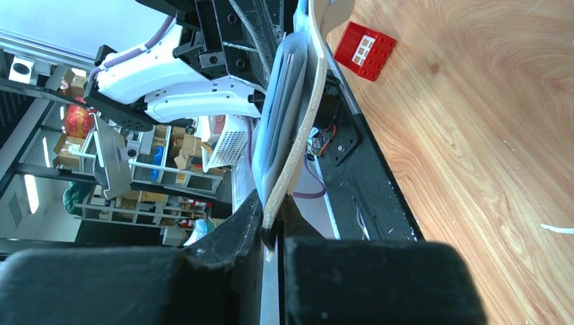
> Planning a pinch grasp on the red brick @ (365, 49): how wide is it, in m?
0.062 metres
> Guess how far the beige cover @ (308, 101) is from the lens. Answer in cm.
11.4 centimetres
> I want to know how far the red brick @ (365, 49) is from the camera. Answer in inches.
16.4 inches
